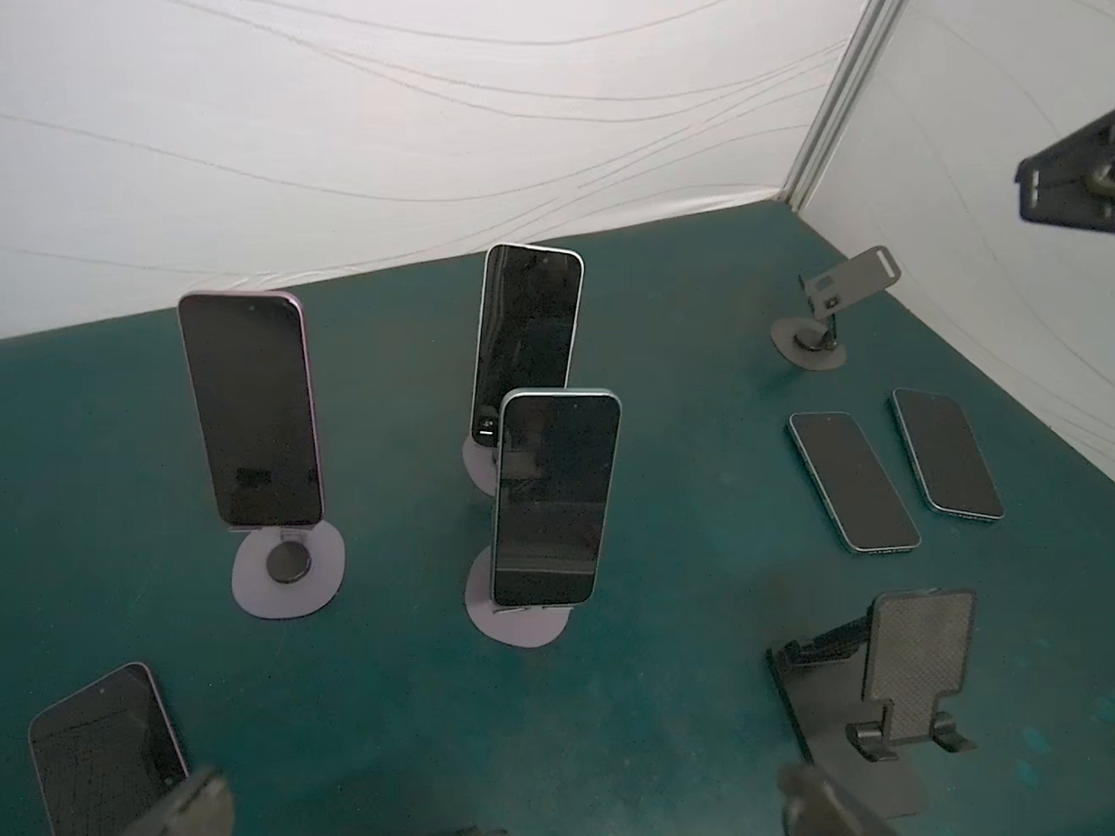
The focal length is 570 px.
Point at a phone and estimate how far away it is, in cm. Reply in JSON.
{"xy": [240, 328], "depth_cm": 33.2}
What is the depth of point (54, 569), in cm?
41.9
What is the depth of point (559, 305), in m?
0.41
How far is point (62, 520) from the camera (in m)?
0.44
